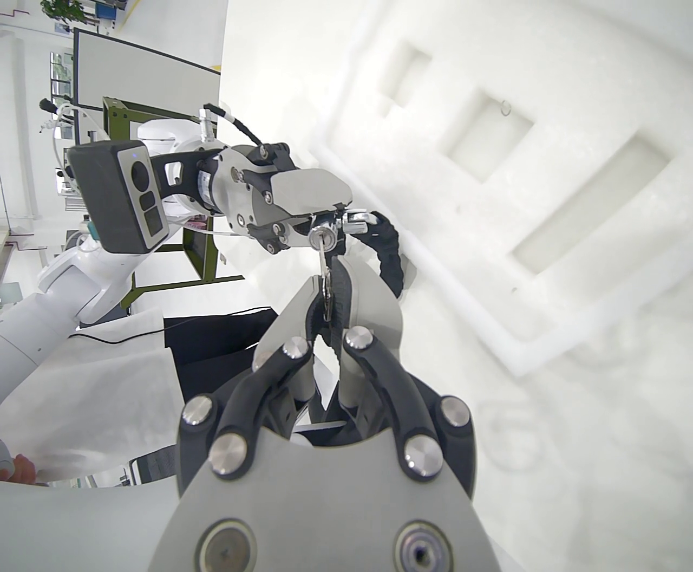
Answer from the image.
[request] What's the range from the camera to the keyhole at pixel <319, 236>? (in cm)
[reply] ~16.3 centimetres.
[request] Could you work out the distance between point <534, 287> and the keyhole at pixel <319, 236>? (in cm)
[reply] ~15.2 centimetres.
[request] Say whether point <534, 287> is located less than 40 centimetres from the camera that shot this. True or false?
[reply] True.
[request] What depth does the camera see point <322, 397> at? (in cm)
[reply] ~80.3 centimetres.
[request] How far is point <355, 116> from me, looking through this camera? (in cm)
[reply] ~25.4 centimetres.
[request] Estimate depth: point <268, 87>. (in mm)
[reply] ~393 millimetres.
